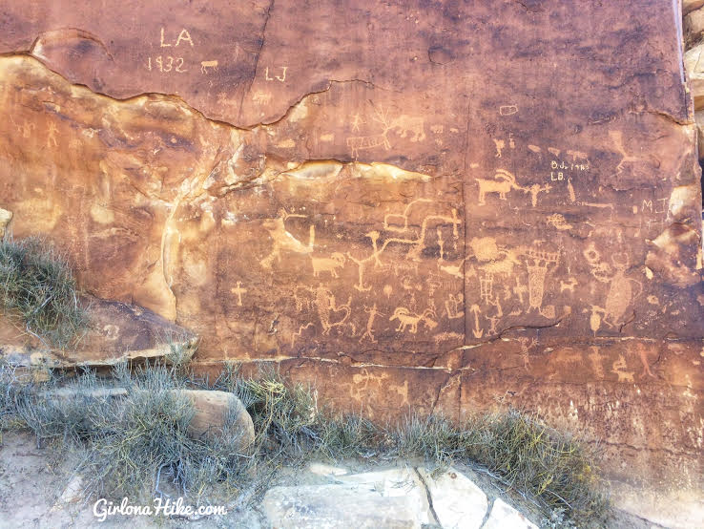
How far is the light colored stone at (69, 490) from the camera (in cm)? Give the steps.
Endpoints: (76, 475), (53, 511)
True size ≈ 19.6 cm
Size in pixels = √((76 - 53)² + (511 - 475)²) = 43 px
Focal length ≈ 560 px
Depth = focal length · true size / size in pixels = 560 · 19.6 / 43 = 255.3 cm
